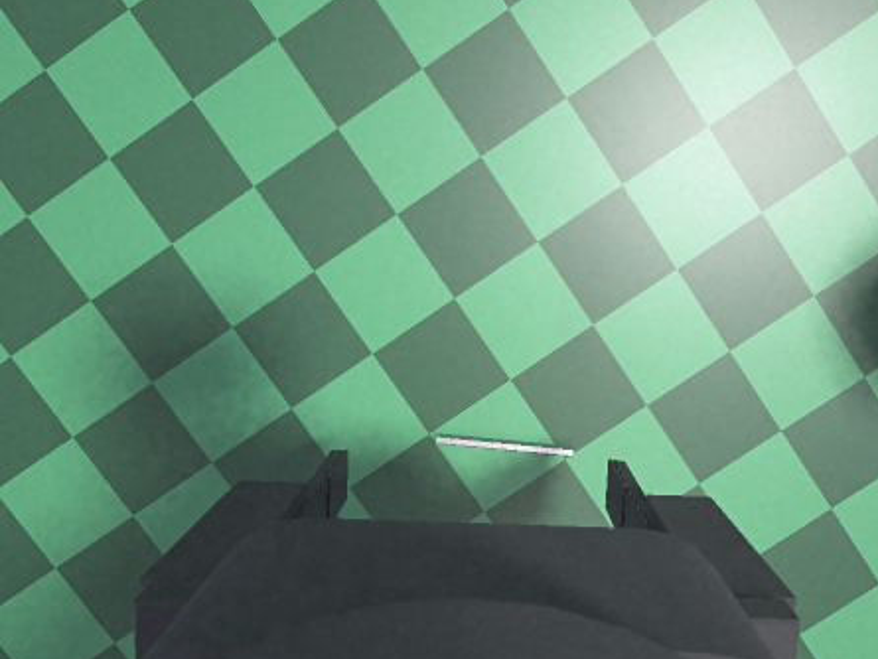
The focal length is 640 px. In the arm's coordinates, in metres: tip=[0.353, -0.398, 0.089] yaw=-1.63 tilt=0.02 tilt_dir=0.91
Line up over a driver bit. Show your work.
Driver bit: at (504, 444)
Spot straight below the gripper: (481, 435)
Gap right in the picture ≈ 0.007 m
Gap up in the picture ≈ -0.002 m
Picture right, in the arm's axes = (cos(yaw), sin(yaw)) = (cos(-1.63), sin(-1.63)) = (-0.059, -0.998)
Picture up, in the arm's axes = (-sin(yaw), cos(yaw)) = (0.998, -0.059)
Move = gap right * picture right + gap up * picture up = 0.007 * (-0.059, -0.998) + (-0.002) * (0.998, -0.059) = (-0.002, -0.007) m
Goal = tip + move = (0.353, -0.398) + (-0.002, -0.007) = (0.351, -0.405) m
Length of the move = sqrt((-0.002)^2 + (-0.007)^2) = 0.007 m
Lined up before moving (within 0.02 m)? 0.007 < 0.02, so yes
